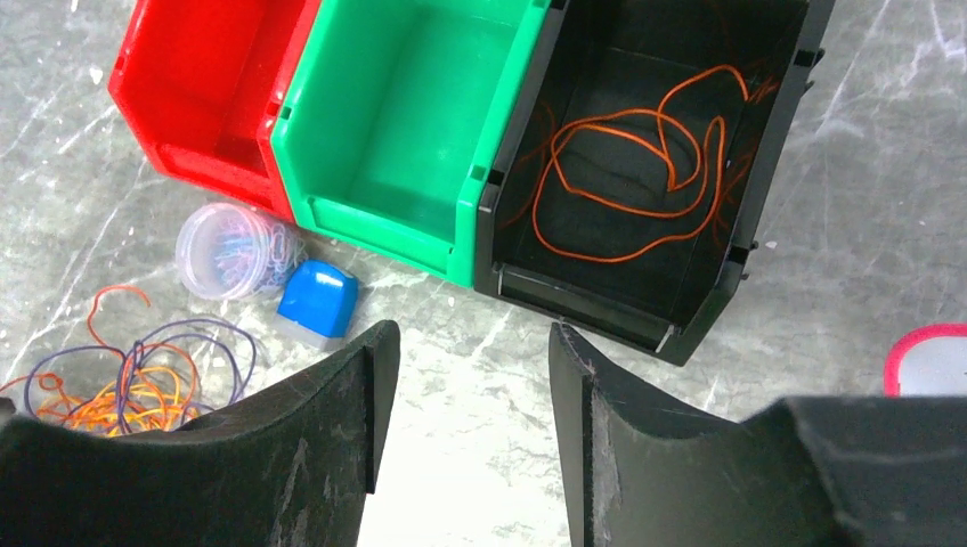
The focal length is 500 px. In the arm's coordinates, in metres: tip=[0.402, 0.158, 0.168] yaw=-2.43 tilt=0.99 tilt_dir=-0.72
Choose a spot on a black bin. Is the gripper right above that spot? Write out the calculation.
Black bin: at (623, 48)
Going straight down, the gripper lands at: (539, 329)
Gap right in the picture ≈ 0.053 m
Gap up in the picture ≈ 0.171 m
Picture right, in the arm's axes = (cos(yaw), sin(yaw)) = (cos(-2.43), sin(-2.43)) = (-0.757, -0.653)
Picture up, in the arm's axes = (-sin(yaw), cos(yaw)) = (0.653, -0.757)
Move = gap right × picture right + gap up × picture up = 0.053 × (-0.757, -0.653) + 0.171 × (0.653, -0.757) = (0.072, -0.164) m
Target = tip + move = (0.402, 0.158) + (0.072, -0.164) = (0.474, -0.006) m
Distance to move = √(0.072² + (-0.164)²) = 0.179 m
Lined up (within 0.02 m)? 0.179 ≥ 0.02, so no
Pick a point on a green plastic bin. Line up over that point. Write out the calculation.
Green plastic bin: at (404, 88)
Going straight down, the gripper lands at: (539, 329)
Gap right in the picture ≈ -0.090 m
Gap up in the picture ≈ 0.161 m
Picture right, in the arm's axes = (cos(yaw), sin(yaw)) = (cos(-2.43), sin(-2.43)) = (-0.757, -0.653)
Picture up, in the arm's axes = (-sin(yaw), cos(yaw)) = (0.653, -0.757)
Move = gap right × picture right + gap up × picture up = -0.090 × (-0.757, -0.653) + 0.161 × (0.653, -0.757) = (0.173, -0.063) m
Target = tip + move = (0.402, 0.158) + (0.173, -0.063) = (0.575, 0.095) m
Distance to move = √(0.173² + (-0.063)²) = 0.184 m
Lined up before moving (within 0.02 m)? 0.184 ≥ 0.02, so no
